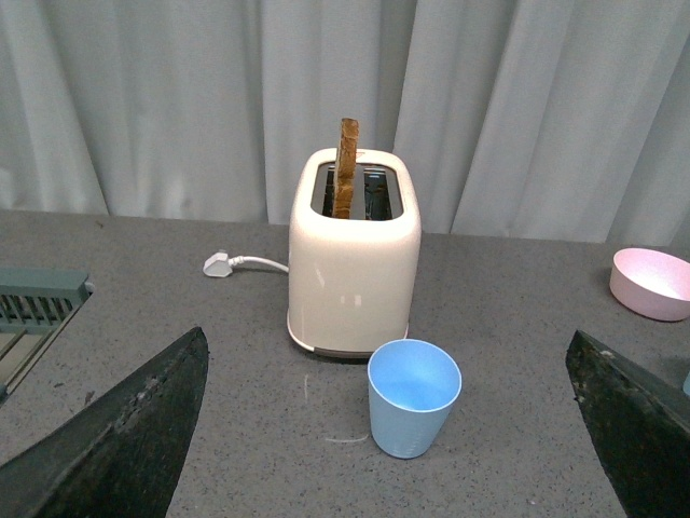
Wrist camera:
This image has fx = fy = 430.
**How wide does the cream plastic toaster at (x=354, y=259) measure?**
Approximately 122 millimetres.

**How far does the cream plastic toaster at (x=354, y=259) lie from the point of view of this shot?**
393 millimetres or so.

